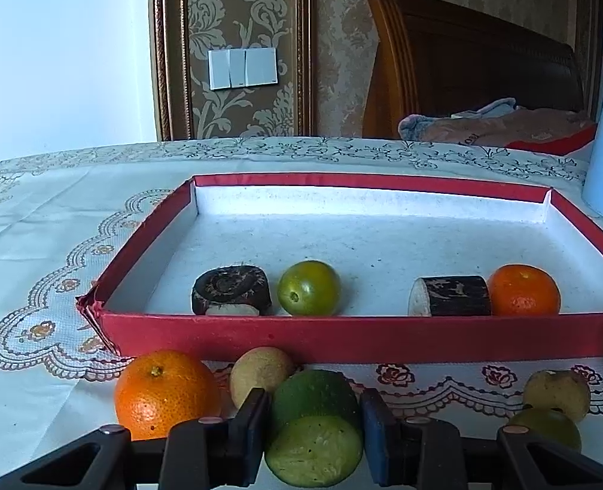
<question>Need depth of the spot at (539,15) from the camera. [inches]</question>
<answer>Roughly 73.6 inches.</answer>
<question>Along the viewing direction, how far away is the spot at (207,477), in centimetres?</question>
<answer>Roughly 7.3 centimetres.</answer>
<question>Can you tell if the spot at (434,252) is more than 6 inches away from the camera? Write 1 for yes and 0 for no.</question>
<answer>1</answer>
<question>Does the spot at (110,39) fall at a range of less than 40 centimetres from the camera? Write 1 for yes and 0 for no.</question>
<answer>0</answer>
